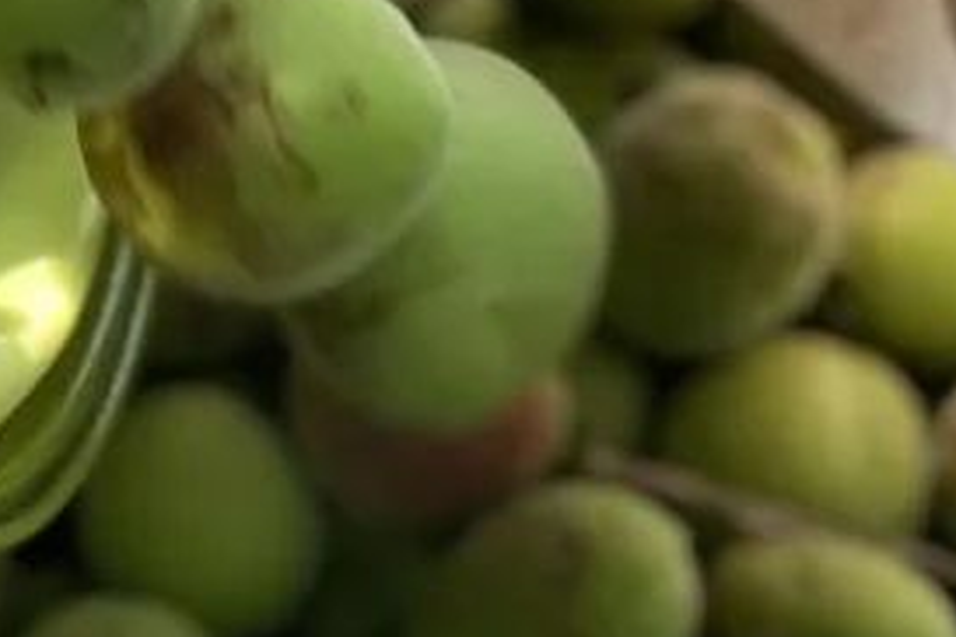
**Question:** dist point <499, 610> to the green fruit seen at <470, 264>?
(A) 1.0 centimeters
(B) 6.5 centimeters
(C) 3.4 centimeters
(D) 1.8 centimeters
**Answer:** B

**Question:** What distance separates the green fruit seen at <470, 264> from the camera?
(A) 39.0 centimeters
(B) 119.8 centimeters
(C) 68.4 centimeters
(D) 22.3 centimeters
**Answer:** C

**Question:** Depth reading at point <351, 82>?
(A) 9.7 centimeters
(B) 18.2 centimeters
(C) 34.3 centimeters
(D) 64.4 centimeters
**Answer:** D

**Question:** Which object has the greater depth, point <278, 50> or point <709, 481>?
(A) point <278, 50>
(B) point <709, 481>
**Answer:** B

